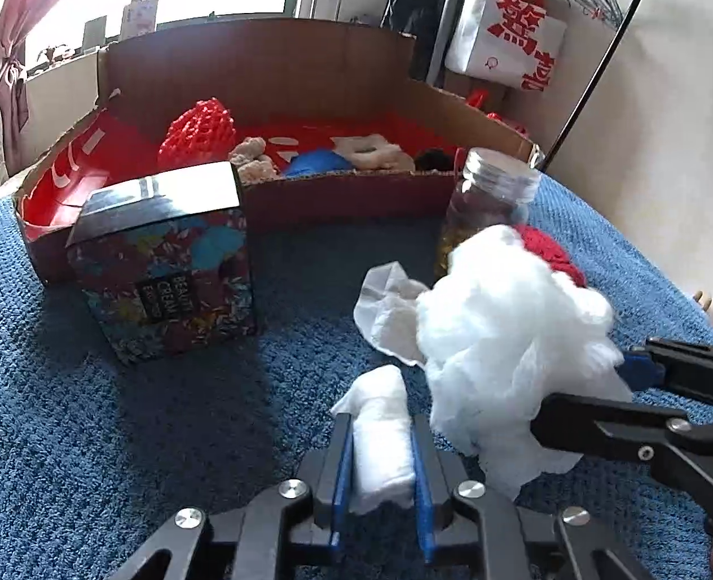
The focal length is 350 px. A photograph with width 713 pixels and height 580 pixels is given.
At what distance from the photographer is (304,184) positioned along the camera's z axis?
0.589 feet

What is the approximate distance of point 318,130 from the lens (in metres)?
0.383

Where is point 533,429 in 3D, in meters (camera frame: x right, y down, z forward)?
(0.054, 0.041, 0.090)

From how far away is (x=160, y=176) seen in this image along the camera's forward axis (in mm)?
119

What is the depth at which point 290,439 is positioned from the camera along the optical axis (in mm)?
115

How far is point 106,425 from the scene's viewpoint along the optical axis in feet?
0.339

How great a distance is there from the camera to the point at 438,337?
0.364ft

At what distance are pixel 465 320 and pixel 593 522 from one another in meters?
0.070

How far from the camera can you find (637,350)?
120mm

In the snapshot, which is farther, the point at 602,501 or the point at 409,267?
the point at 409,267

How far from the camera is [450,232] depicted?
18.7 cm

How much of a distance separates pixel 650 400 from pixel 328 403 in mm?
193

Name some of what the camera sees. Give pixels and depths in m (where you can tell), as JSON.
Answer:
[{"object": "floral carton", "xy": [166, 273], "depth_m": 0.110}, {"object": "crumpled tissue", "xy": [384, 306], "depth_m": 0.159}, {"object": "cardboard box", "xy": [346, 193], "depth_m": 0.197}, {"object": "blue towel", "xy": [42, 425]}, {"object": "pouf", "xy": [503, 340], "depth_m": 0.094}, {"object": "small rolled white cloth", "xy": [382, 442], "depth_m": 0.097}]

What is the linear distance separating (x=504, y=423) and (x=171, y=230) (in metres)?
0.121

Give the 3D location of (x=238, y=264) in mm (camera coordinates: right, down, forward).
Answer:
(-43, -10, 122)

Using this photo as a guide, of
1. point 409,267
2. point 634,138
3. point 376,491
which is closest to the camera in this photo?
point 376,491

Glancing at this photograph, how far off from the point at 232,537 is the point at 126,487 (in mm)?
64

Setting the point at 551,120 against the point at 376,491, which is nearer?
the point at 376,491
